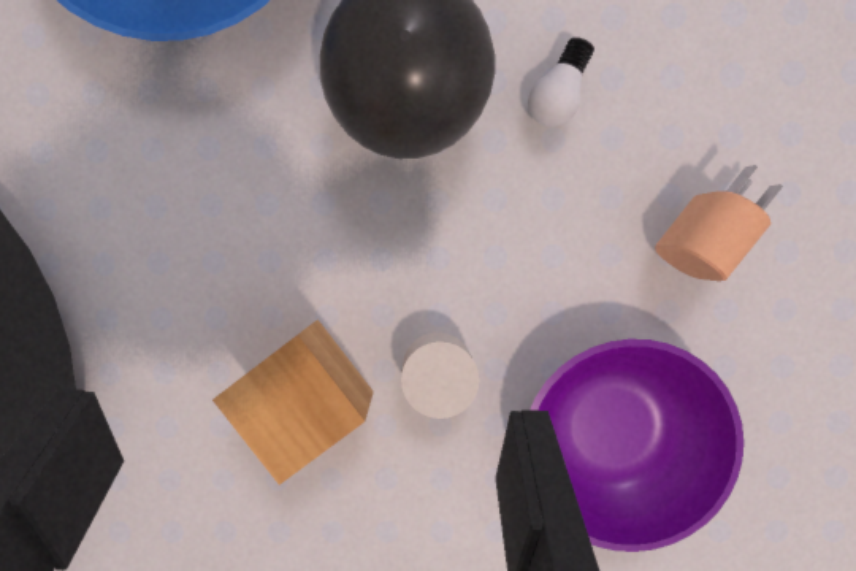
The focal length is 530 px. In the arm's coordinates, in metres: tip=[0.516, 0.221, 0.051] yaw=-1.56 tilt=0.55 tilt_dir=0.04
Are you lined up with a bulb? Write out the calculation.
Bulb: at (561, 86)
Where the gripper would land: (368, 327)
Error right in the picture: about 0.076 m
Error up in the picture: about 0.105 m
Picture right, in the arm's axes = (cos(yaw), sin(yaw)) = (cos(-1.56), sin(-1.56)) = (0.011, -1.000)
Picture up, in the arm's axes = (-sin(yaw), cos(yaw)) = (1.000, 0.011)
Move = error right * picture right + error up * picture up = 0.076 * (0.011, -1.000) + 0.105 * (1.000, 0.011) = (0.106, -0.075) m
New position = tip + move = (0.516, 0.221) + (0.106, -0.075) = (0.622, 0.146) m
Distance to move = sqrt(0.106^2 + (-0.075)^2) = 0.130 m
Lined up (within 0.02 m)? 0.130 >= 0.02, so no
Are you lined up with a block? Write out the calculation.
Block: at (297, 402)
Where the gripper would land: (368, 327)
Error right in the picture: about -0.023 m
Error up in the picture: about -0.024 m
Picture right, in the arm's axes = (cos(yaw), sin(yaw)) = (cos(-1.56), sin(-1.56)) = (0.011, -1.000)
Picture up, in the arm's axes = (-sin(yaw), cos(yaw)) = (1.000, 0.011)
Move = error right * picture right + error up * picture up = -0.023 * (0.011, -1.000) + (-0.024) * (1.000, 0.011) = (-0.024, 0.023) m
New position = tip + move = (0.516, 0.221) + (-0.024, 0.023) = (0.492, 0.244) m
Distance to move = sqrt((-0.024)^2 + 0.023^2) = 0.033 m
Lined up (within 0.02 m)? 0.033 >= 0.02, so no
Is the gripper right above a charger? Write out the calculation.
Charger: at (717, 230)
Where the gripper would land: (368, 327)
Error right in the picture: about 0.135 m
Error up in the picture: about 0.050 m
Picture right, in the arm's axes = (cos(yaw), sin(yaw)) = (cos(-1.56), sin(-1.56)) = (0.011, -1.000)
Picture up, in the arm's axes = (-sin(yaw), cos(yaw)) = (1.000, 0.011)
Move = error right * picture right + error up * picture up = 0.135 * (0.011, -1.000) + 0.050 * (1.000, 0.011) = (0.051, -0.134) m
New position = tip + move = (0.516, 0.221) + (0.051, -0.134) = (0.567, 0.087) m
Distance to move = sqrt(0.051^2 + (-0.134)^2) = 0.143 m
Lined up (within 0.02 m)? 0.143 >= 0.02, so no
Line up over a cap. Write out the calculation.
Cap: at (439, 376)
Where the gripper would land: (368, 327)
Error right in the picture: about 0.033 m
Error up in the picture: about -0.015 m
Picture right, in the arm's axes = (cos(yaw), sin(yaw)) = (cos(-1.56), sin(-1.56)) = (0.011, -1.000)
Picture up, in the arm's axes = (-sin(yaw), cos(yaw)) = (1.000, 0.011)
Move = error right * picture right + error up * picture up = 0.033 * (0.011, -1.000) + (-0.015) * (1.000, 0.011) = (-0.015, -0.033) m
New position = tip + move = (0.516, 0.221) + (-0.015, -0.033) = (0.501, 0.188) m
Distance to move = sqrt((-0.015)^2 + (-0.033)^2) = 0.036 m
Lined up before moving (within 0.02 m)? 0.036 >= 0.02, so no
